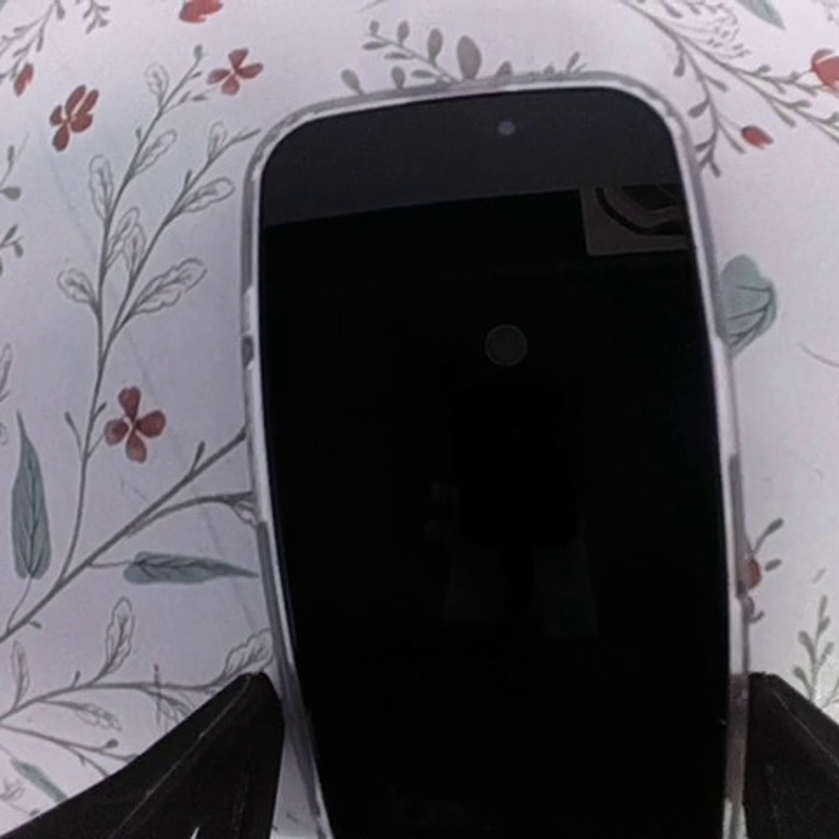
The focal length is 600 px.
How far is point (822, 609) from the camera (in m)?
0.095
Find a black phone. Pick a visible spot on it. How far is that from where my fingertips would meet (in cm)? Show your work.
Where the fingertips would meet: pixel (507, 714), depth ≈ 9.4 cm
Black phone: pixel (493, 450), depth ≈ 9.6 cm
Forward = object depth - fingertip depth = 9.6 - 9.4 = 0.2 cm
Right of the fingertips ≈ -0.2 cm
Down from the fingertips ≈ -4.6 cm
Distance = √(forward² + right² + down²) = √(0.2² + (-0.2)² + (-4.6)²) = 4.6 cm
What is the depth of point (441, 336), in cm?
9.7
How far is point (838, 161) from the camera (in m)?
0.100
